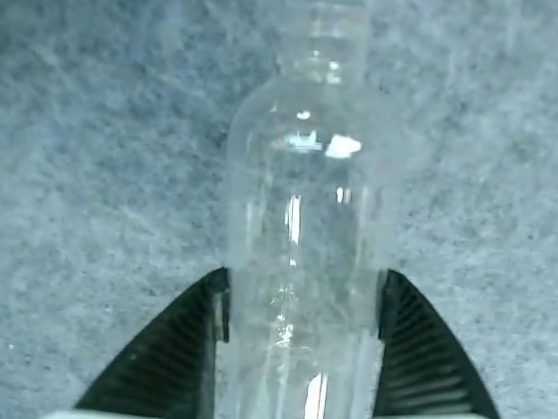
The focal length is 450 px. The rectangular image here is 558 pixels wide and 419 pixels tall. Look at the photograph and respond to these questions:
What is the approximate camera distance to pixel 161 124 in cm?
12.4

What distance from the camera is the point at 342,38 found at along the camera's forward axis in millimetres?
109

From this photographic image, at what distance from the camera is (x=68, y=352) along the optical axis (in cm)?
16.7

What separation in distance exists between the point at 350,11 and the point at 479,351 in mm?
117

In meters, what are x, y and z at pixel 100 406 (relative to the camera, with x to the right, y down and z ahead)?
(-0.030, 0.033, 0.077)

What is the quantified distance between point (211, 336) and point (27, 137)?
78mm

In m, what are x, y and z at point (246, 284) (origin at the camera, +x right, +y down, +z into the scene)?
(-0.009, 0.022, 0.132)

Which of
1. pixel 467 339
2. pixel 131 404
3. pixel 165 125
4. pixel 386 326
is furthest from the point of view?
pixel 467 339

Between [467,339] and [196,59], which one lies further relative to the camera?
[467,339]

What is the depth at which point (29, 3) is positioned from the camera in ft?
0.37

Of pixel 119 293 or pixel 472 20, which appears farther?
pixel 119 293

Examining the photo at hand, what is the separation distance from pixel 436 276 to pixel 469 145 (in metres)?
0.04

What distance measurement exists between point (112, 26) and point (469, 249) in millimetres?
116

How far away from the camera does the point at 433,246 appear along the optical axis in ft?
0.44

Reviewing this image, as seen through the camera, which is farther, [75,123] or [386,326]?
[75,123]

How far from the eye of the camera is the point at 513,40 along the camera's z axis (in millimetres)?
105

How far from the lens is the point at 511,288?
0.450ft

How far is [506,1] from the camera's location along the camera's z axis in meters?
0.10

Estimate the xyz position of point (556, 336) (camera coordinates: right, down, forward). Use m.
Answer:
(0.091, 0.042, 0.144)

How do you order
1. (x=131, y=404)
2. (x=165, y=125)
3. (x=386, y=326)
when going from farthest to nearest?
(x=165, y=125) → (x=386, y=326) → (x=131, y=404)

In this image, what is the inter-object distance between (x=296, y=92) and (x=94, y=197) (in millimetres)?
69

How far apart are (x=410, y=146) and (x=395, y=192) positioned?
0.01m

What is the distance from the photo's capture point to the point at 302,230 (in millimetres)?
121
